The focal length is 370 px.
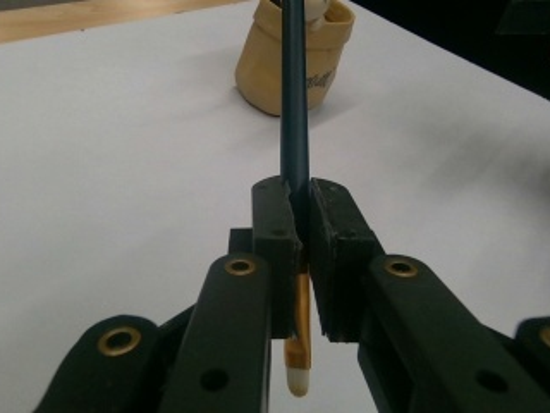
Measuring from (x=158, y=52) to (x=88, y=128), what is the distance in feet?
0.413

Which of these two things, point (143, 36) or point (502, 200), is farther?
point (143, 36)

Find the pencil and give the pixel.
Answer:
[293, 104]

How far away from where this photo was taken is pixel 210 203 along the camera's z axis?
228 mm

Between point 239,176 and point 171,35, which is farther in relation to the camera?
point 171,35

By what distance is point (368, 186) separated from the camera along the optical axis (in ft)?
0.912

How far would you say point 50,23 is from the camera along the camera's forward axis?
36.0cm

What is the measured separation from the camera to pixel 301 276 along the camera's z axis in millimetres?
92

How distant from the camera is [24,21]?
351 millimetres

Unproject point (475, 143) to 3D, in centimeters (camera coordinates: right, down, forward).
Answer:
(18.8, -5.9, 35.8)

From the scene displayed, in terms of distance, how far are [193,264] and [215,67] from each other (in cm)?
21.3

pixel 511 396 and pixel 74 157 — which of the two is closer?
pixel 511 396

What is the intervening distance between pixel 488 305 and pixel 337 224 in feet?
0.644

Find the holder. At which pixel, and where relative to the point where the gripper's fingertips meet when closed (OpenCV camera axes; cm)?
[262, 71], offset (-1.5, -10.6, 17.4)

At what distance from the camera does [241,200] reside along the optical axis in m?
0.237

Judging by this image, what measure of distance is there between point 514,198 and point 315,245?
0.291 meters

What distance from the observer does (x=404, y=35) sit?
50.1cm

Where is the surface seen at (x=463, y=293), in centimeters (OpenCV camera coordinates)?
(11.4, 5.3, 23.1)

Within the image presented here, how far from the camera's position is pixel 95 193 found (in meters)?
0.212
